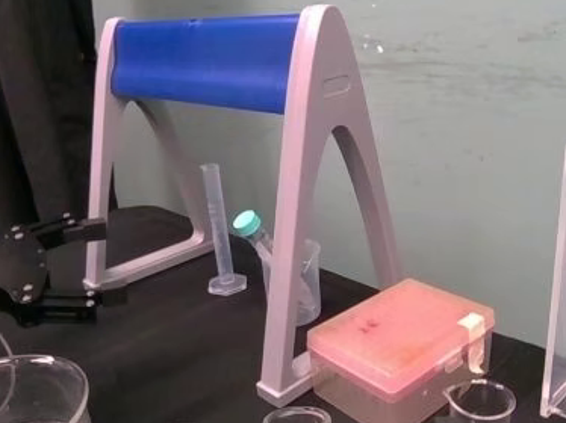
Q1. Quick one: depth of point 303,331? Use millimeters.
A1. about 533 millimeters

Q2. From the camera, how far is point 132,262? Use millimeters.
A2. about 667 millimeters

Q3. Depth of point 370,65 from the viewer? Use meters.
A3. about 0.856 meters

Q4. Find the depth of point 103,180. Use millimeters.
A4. about 606 millimeters

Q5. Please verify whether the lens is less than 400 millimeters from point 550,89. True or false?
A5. false

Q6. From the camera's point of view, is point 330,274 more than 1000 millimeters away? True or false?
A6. false

